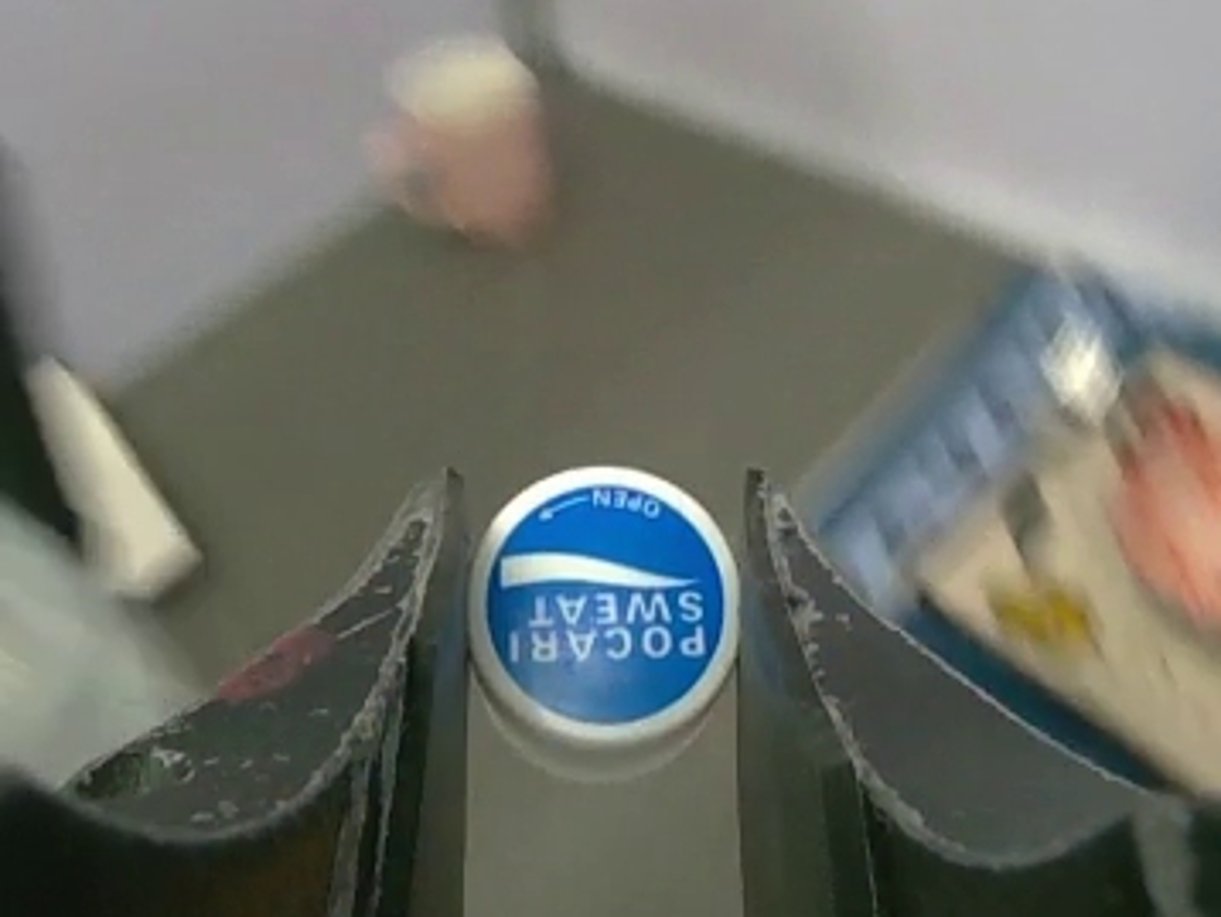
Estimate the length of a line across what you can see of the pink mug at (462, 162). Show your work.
Real span ~ 13.0 cm
Edge pixels: (462, 39), (462, 233)
Span in pixels = 233 - 39 = 194 px
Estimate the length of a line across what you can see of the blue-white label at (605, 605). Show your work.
Real span ~ 2.4 cm
Edge pixels: (605, 475), (605, 724)
Span in pixels = 724 - 475 = 249 px
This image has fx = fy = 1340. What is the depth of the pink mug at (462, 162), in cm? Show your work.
Distance = focal length * real span / span in pixels = 1340 * 13.0 / 194 = 89.8 cm
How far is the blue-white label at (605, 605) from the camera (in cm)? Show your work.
Distance = focal length * real span / span in pixels = 1340 * 2.4 / 249 = 12.9 cm
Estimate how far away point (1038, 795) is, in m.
0.07
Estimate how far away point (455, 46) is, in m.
1.06
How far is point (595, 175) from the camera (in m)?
0.97
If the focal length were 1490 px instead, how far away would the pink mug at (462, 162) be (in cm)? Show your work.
Distance = focal length * real span / span in pixels = 1490 * 13.0 / 194 = 99.8 cm
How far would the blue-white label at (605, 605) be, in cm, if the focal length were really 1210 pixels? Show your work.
Distance = focal length * real span / span in pixels = 1210 * 2.4 / 249 = 11.7 cm
